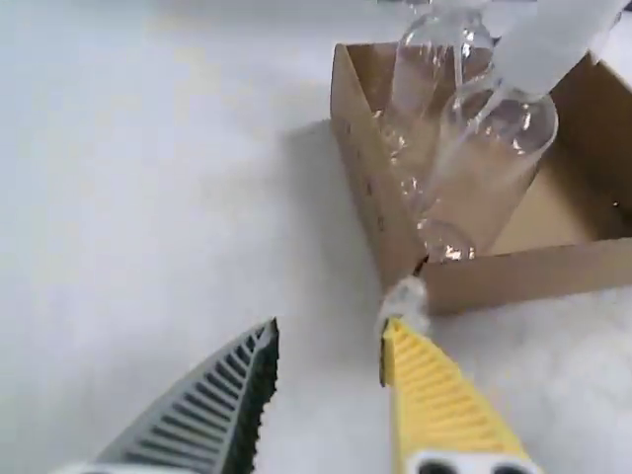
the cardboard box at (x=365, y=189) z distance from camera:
10.5 in
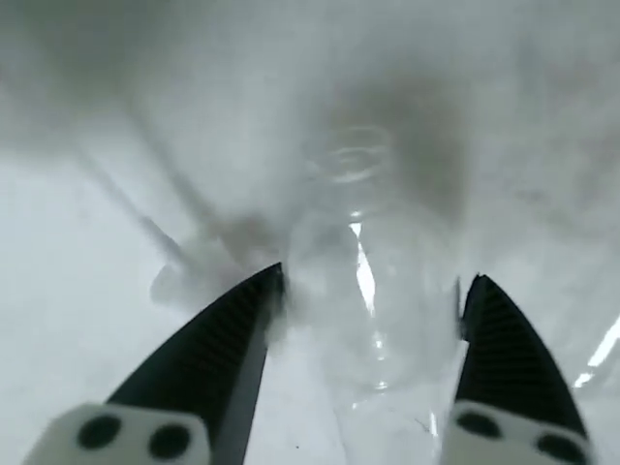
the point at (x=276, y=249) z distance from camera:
5.6 in
